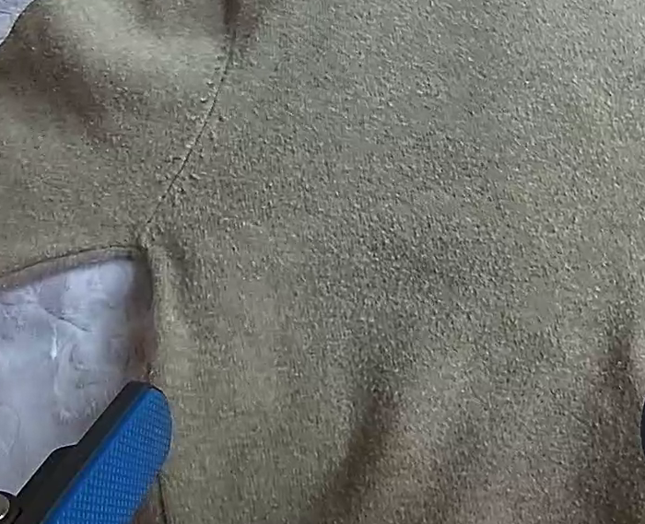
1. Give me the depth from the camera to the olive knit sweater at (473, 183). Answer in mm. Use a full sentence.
The range from the camera to the olive knit sweater at (473, 183) is 226 mm.
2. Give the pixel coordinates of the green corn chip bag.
This image doesn't seem to have a green corn chip bag in it.
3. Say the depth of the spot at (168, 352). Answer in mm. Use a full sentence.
The estimated depth of the spot at (168, 352) from the camera is 227 mm.
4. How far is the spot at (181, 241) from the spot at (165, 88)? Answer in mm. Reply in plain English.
Straight-line distance, the spot at (181, 241) to the spot at (165, 88): 72 mm.
